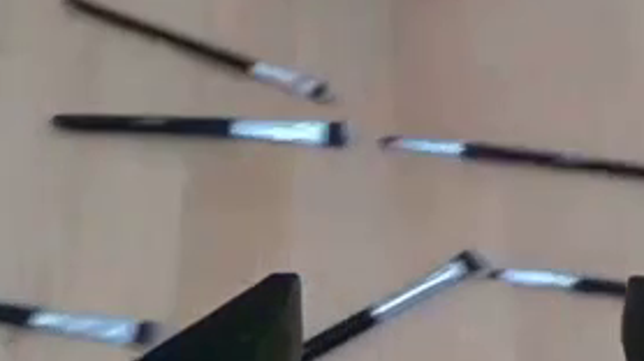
### How far from the camera would you say pixel x=128, y=140 is in cm? Digits only.
35.3

### how far away is pixel x=445, y=343 from the camera in this shot
I need it in cm. Digits only.
30.5

### How far away does pixel x=47, y=172 sit from the point where this was shot in cm? Digits only.
34.9

### What's the z-distance of pixel x=265, y=183 from the camera in cm? Digits only.
34.0

### What depth does the camera see pixel x=121, y=283 at in cm? Digits only.
32.5

### Could you estimate how far pixel x=531, y=82 is from the camera in cm? Digits only.
35.5

### Is pixel x=198, y=220 at less than 10cm from the camera? (Y/N)
N

